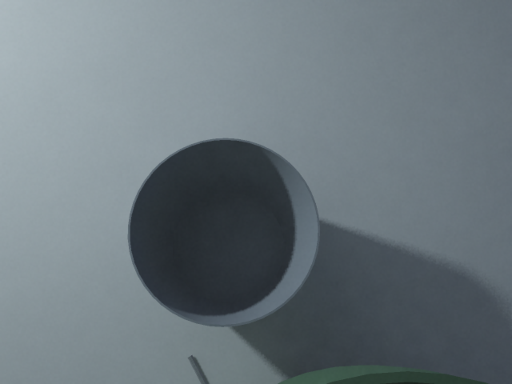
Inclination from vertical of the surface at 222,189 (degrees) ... 15
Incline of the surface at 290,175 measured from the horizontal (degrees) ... 80
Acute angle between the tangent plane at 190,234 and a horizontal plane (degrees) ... 0
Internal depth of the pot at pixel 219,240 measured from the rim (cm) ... 7
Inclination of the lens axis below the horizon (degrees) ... 74
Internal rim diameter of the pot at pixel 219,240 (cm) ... 11
